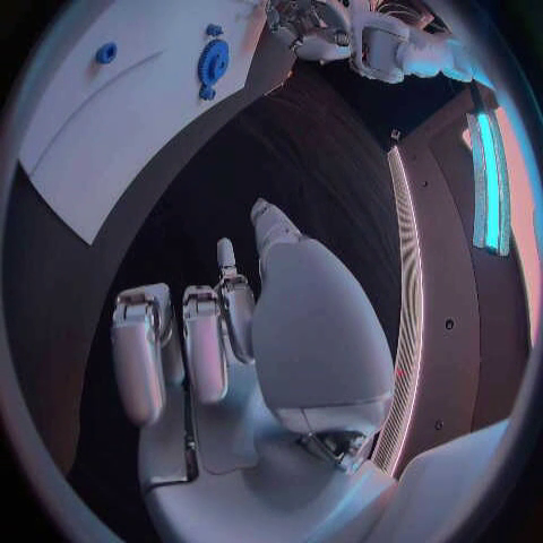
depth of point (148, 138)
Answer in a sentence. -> It's roughly 131 millimetres from the lens.
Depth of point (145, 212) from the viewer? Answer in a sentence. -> It's 214 millimetres away.
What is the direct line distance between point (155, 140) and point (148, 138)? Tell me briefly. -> approx 16 millimetres
